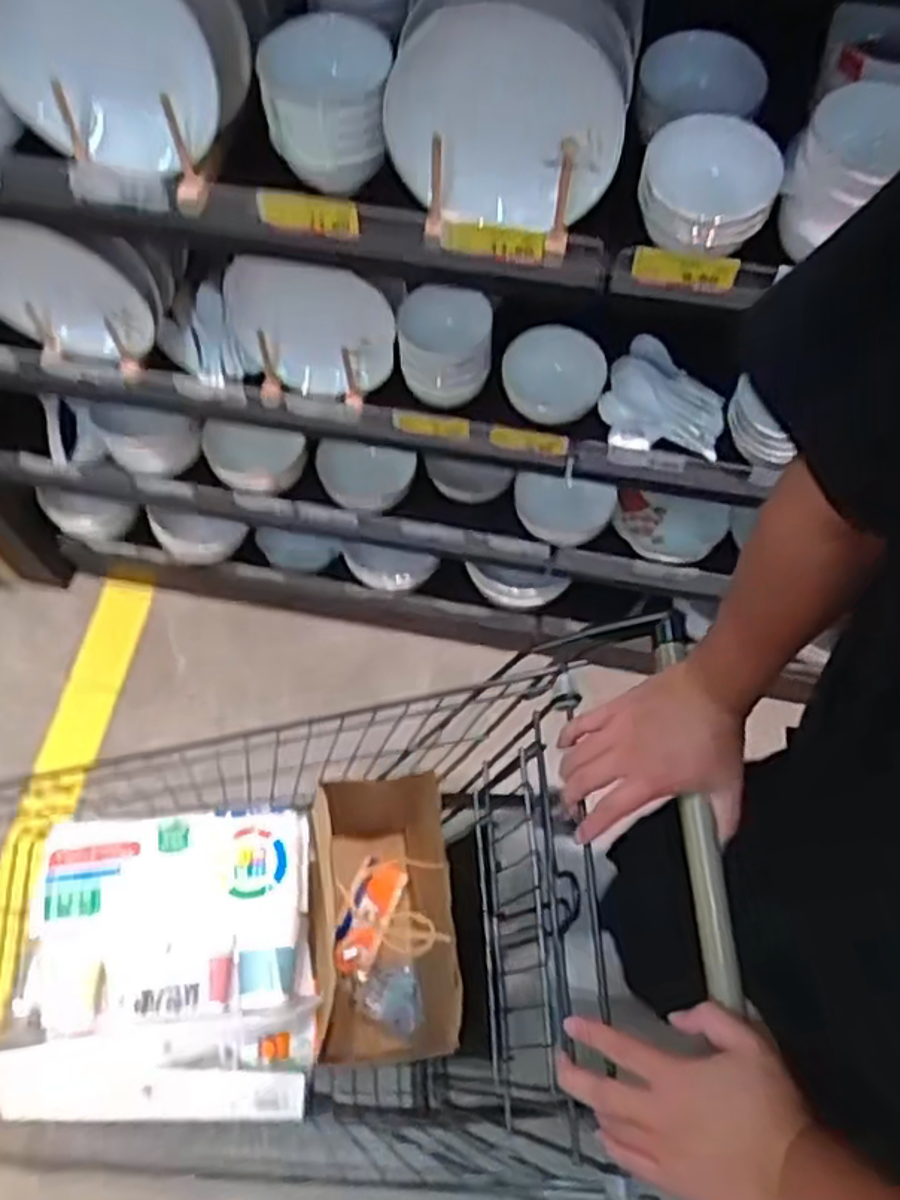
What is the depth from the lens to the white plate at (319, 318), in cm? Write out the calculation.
Opposite edges: (226, 322), (395, 322)
Real size across the view ≈ 20.2 cm
Size in pixels = 395 − 226 = 169 px
Focal length ≈ 900 px
Depth = focal length × real size / size in pixels = 900 × 20.2 / 169 = 107.6 cm
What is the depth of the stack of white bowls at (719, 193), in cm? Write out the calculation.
Opposite edges: (637, 184), (781, 184)
Real size across the view ≈ 13.2 cm
Size in pixels = 781 − 637 = 144 px
Depth = focal length × real size / size in pixels = 900 × 13.2 / 144 = 82.5 cm
